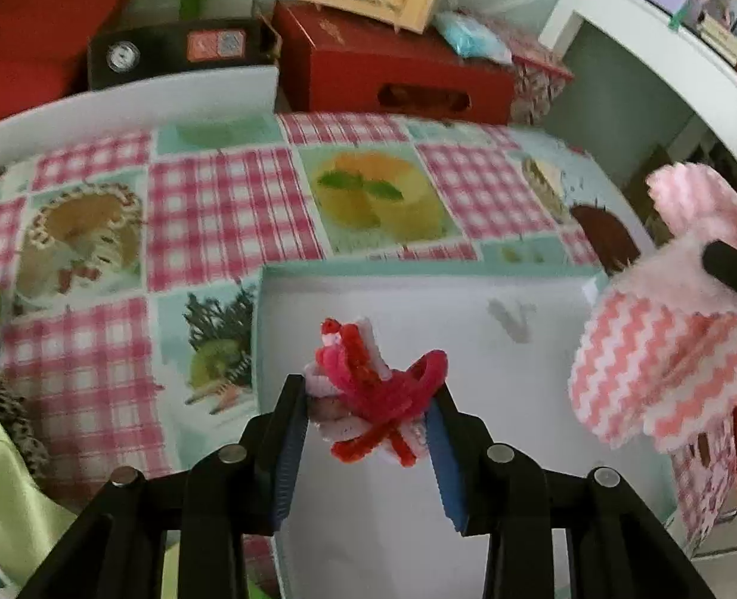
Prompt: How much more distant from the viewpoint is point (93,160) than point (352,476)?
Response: 5.2cm.

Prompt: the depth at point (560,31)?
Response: 51.9cm.

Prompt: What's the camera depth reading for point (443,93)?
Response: 43.4cm.

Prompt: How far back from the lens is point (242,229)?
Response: 24.0cm.

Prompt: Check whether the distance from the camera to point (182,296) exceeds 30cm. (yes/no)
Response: No.

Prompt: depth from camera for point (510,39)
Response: 49.4cm.

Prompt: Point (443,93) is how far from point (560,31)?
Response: 40.0cm.

